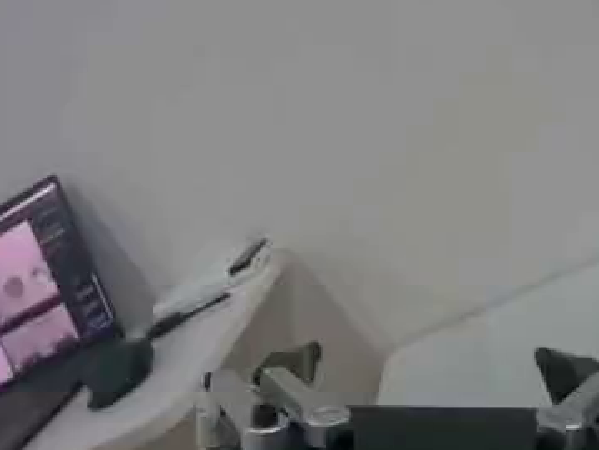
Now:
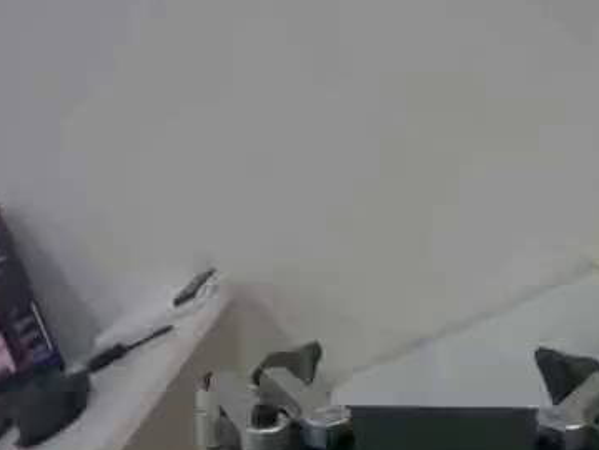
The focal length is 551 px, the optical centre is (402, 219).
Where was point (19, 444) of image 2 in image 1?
[91, 404]
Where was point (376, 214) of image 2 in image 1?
[428, 181]
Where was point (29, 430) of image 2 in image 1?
[99, 392]
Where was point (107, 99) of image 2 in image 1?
[159, 70]
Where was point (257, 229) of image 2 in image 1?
[308, 198]
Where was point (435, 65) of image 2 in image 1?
[488, 25]
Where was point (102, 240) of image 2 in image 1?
[156, 212]
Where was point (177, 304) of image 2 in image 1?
[232, 273]
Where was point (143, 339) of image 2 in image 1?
[201, 307]
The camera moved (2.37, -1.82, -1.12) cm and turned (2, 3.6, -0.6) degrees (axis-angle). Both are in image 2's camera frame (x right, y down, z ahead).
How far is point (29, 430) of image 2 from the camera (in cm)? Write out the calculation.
Match in image 1: (99, 392)
Lens distortion: small
Corrected for the turn = (99, 392) rotated by (-2, -3.6, 0.6) degrees = (46, 417)
Parallax in x = 46 - 29 = 17 px
Pixels from centre = 46 - 402 = -356 px
Depth = (focal length × move right - pixels from centre × move ahead) / parallax = (551 × 2.37 - (-356) × (-1.12)) / 17 = (1305.87 - 398.72) / 17 = 907.15 / 17 = 53.4 cm
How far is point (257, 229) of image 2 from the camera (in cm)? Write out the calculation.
Match in image 1: (308, 198)
Lens distortion: small
Corrected for the turn = (308, 198) rotated by (-2, -3.6, 0.6) degrees = (272, 216)
Parallax in x = 272 - 257 = 15 px
Pixels from centre = 272 - 402 = -130 px
Depth = (focal length × move right - pixels from centre × move ahead) / parallax = (551 × 2.37 - (-130) × (-1.12)) / 15 = (1305.87 - 145.6) / 15 = 1160.27 / 15 = 77.4 cm
